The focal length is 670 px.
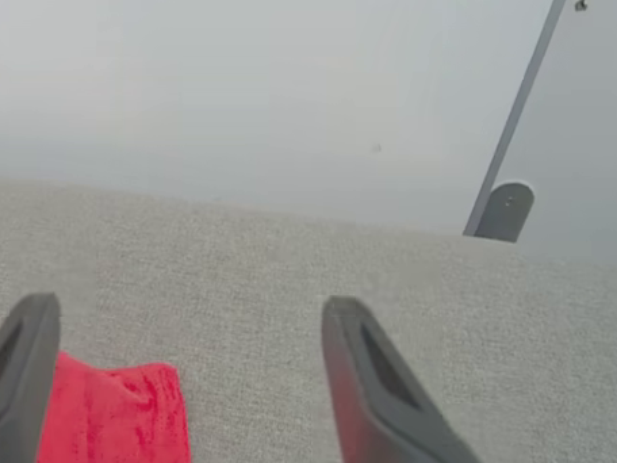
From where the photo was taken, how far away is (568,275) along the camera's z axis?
0.46 m

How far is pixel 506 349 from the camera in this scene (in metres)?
0.39

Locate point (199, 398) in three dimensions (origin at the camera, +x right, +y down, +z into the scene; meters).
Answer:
(-0.052, 0.080, 0.317)

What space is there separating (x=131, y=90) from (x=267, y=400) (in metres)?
0.37

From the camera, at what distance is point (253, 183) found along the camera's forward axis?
2.179 feet

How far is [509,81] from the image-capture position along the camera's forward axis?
61.2 centimetres

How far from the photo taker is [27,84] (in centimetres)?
58.3

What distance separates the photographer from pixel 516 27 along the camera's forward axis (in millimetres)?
581

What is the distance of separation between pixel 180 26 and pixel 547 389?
1.283 ft

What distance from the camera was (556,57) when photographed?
0.69 meters

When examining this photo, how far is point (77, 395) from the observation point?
0.28 m

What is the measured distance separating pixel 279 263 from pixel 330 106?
249 mm

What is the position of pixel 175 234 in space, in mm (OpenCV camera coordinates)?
(-83, 3, 411)

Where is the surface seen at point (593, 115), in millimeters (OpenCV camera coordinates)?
(282, -118, 728)

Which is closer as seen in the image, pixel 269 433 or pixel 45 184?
pixel 269 433

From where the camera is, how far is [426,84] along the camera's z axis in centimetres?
60.9

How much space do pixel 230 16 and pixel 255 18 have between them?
21mm

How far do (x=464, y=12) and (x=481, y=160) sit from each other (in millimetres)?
148
